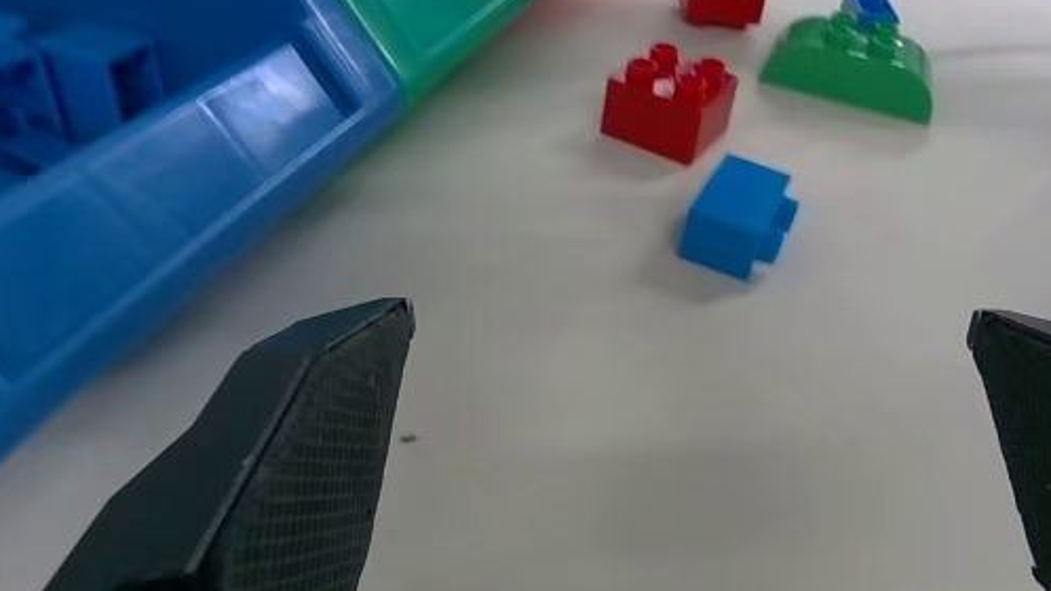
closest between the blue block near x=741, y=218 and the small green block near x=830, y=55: The blue block.
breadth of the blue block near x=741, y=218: 24 millimetres.
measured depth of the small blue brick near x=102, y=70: 173 millimetres.
